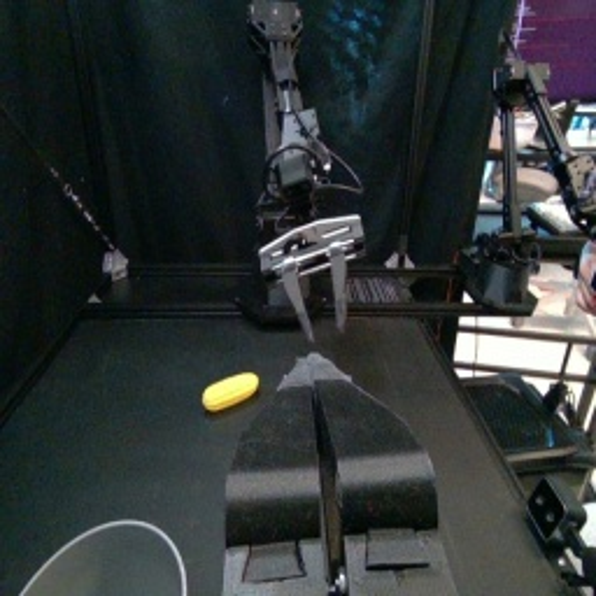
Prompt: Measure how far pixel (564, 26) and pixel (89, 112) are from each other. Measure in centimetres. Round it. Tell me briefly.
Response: Close to 127 centimeters.

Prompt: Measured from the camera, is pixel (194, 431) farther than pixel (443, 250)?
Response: No.

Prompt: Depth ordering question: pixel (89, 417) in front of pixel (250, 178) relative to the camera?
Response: Yes.

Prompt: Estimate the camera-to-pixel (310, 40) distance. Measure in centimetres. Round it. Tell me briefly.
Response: Pixel (310, 40) sits about 94 centimeters away.

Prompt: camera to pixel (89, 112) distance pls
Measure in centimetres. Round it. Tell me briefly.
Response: Somewhere near 93 centimeters.

